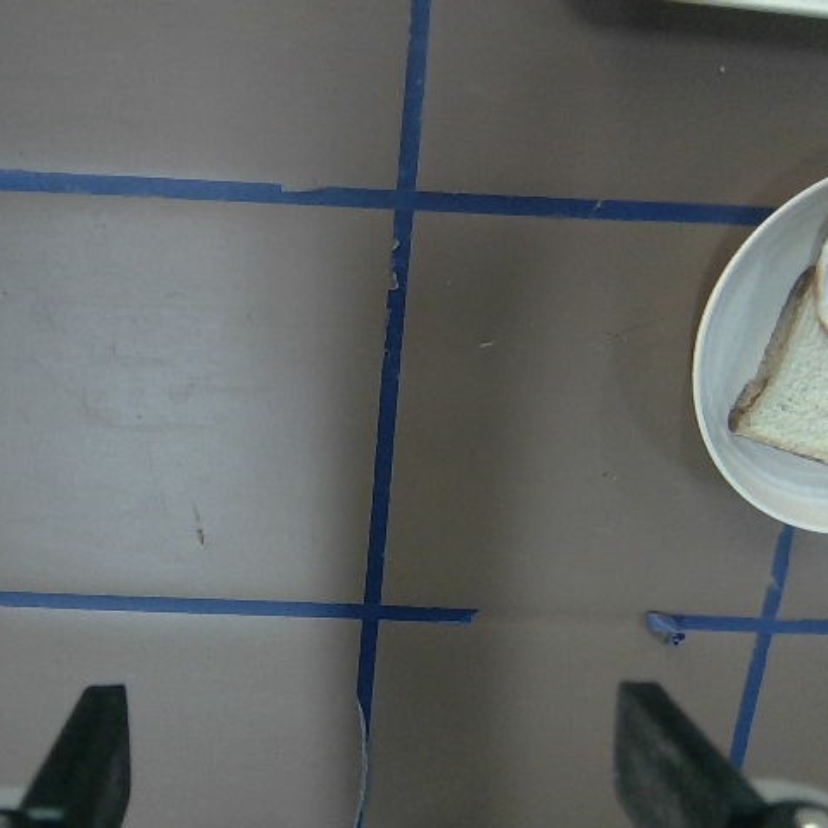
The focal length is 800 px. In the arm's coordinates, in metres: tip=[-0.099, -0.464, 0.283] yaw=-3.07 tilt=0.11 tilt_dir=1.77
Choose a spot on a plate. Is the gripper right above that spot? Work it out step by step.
Plate: at (802, 492)
Spot straight below the gripper: (320, 404)
Offset right in the image ≈ 0.270 m
Offset up in the image ≈ -0.055 m
Image right, in the arm's axes = (cos(yaw), sin(yaw)) = (cos(-3.07), sin(-3.07)) = (-0.997, -0.072)
Image up, in the arm's axes = (-sin(yaw), cos(yaw)) = (0.072, -0.997)
Move = offset right × image right + offset up × image up = 0.270 × (-0.997, -0.072) + (-0.055) × (0.072, -0.997) = (-0.273, 0.035) m
Target = tip + move = (-0.099, -0.464) + (-0.273, 0.035) = (-0.372, -0.429) m
Distance to move = √((-0.273)² + 0.035²) = 0.275 m
Lined up (within 0.02 m)? 0.275 ≥ 0.02, so no
